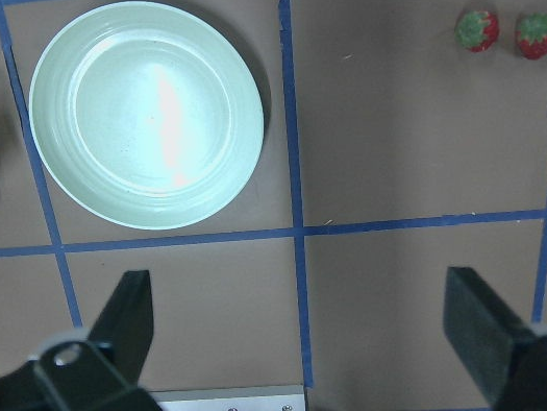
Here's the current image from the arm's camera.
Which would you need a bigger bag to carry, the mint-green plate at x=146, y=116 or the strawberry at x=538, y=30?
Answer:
the mint-green plate
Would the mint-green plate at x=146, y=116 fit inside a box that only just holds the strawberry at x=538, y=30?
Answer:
no
